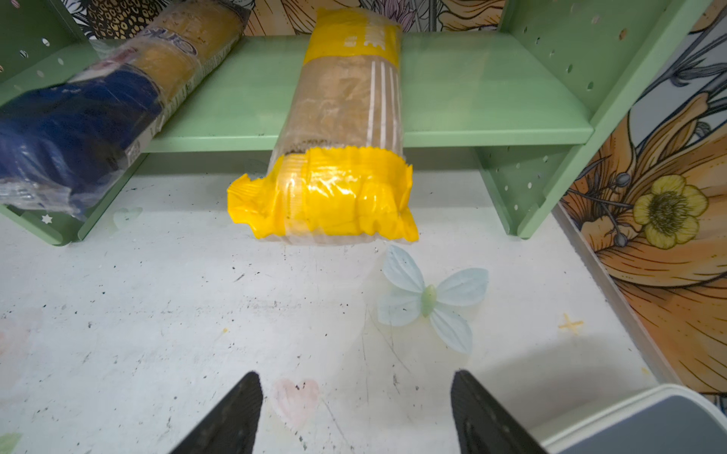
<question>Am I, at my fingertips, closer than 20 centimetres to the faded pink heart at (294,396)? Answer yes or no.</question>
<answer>Yes</answer>
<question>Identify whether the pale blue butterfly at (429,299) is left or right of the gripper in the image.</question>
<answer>Right</answer>
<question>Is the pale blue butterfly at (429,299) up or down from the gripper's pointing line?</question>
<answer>Down</answer>
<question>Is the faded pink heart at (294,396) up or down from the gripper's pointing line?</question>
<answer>Down</answer>
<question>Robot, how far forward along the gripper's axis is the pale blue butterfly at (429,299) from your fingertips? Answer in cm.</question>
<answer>12.8 centimetres</answer>
